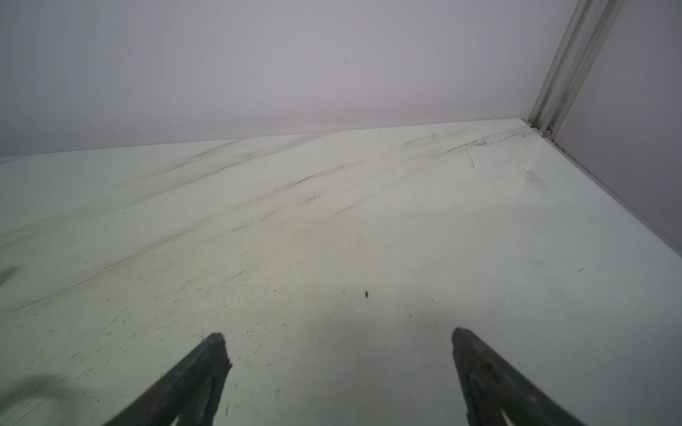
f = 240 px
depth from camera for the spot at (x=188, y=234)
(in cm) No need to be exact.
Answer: 24 centimetres
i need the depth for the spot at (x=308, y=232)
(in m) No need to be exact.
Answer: 0.23 metres
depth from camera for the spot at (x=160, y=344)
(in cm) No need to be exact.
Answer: 17 centimetres
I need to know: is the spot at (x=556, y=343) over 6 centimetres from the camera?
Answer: yep
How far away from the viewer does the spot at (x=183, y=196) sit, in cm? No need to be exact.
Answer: 29 centimetres
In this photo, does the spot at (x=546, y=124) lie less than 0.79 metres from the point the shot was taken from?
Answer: yep
